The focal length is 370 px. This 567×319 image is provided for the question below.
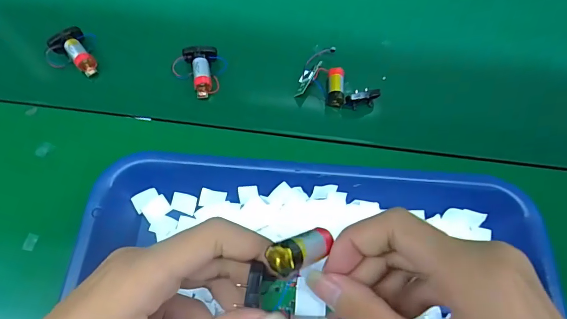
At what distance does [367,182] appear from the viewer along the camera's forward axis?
29.1cm

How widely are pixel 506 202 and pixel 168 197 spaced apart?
26.9 centimetres

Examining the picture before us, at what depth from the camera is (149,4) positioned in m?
0.54

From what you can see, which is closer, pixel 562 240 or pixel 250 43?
pixel 562 240

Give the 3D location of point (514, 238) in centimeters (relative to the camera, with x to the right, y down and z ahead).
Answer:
(18.0, 6.1, 28.9)

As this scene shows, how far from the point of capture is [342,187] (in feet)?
0.96

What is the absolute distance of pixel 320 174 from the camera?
0.29 meters

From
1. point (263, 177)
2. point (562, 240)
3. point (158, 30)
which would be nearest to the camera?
point (263, 177)

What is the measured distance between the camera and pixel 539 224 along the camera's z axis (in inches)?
10.91

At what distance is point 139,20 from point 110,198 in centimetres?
35.1

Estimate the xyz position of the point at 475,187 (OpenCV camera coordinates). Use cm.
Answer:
(15.4, 2.3, 29.7)

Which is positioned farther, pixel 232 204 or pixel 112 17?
pixel 112 17

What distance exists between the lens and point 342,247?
0.17 m

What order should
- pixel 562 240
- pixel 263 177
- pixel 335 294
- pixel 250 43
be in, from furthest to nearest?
pixel 250 43 > pixel 562 240 > pixel 263 177 > pixel 335 294

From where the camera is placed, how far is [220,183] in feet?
0.97

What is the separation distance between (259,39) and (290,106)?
121mm

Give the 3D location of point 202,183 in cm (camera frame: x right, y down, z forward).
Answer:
(-6.4, 1.9, 29.6)

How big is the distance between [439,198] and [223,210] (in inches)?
6.90

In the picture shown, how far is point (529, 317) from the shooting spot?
132 mm

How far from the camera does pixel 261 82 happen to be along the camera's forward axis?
62.6 centimetres

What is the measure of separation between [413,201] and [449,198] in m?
0.03

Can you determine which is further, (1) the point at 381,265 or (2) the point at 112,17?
(2) the point at 112,17

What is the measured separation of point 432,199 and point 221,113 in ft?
1.32
